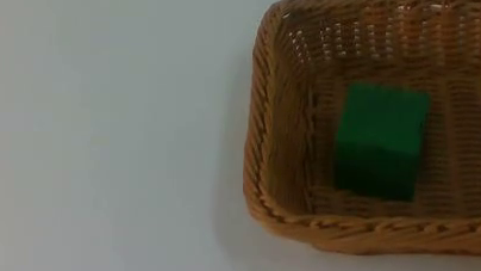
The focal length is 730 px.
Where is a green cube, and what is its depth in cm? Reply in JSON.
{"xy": [382, 137], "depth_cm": 42.0}
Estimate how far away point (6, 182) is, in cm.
50.5
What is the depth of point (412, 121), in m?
0.426
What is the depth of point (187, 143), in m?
0.510
